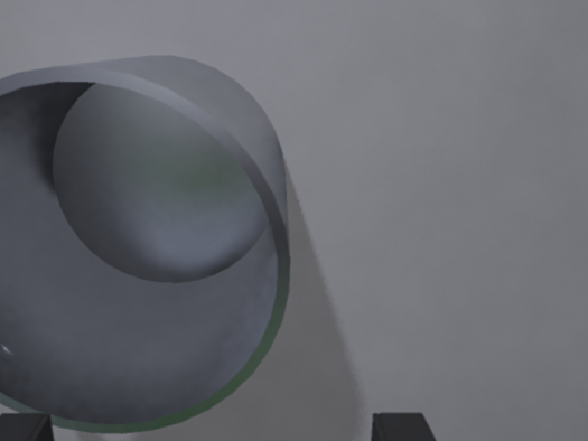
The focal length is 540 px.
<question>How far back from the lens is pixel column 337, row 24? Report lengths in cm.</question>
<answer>19.0 centimetres</answer>
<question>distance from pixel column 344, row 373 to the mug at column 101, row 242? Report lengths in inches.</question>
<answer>4.6 inches</answer>
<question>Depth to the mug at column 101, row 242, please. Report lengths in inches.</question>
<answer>8.2 inches</answer>
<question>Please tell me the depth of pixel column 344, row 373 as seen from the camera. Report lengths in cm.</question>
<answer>23.5 centimetres</answer>
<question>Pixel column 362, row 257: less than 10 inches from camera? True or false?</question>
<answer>True</answer>
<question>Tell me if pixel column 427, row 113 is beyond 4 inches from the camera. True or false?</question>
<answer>True</answer>
